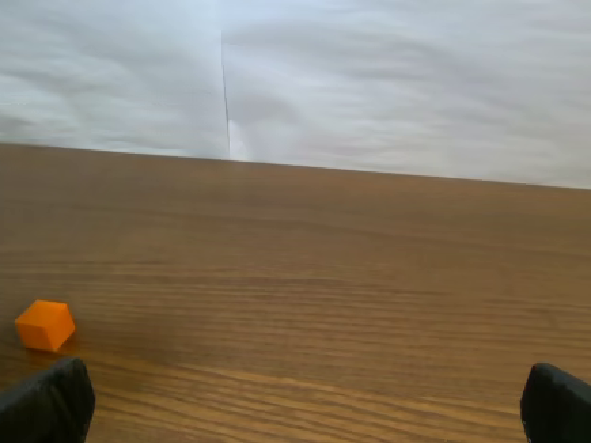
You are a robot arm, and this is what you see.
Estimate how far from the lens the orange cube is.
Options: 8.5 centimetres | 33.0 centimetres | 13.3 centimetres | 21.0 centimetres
33.0 centimetres
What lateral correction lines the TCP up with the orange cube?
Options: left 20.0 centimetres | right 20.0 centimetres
left 20.0 centimetres
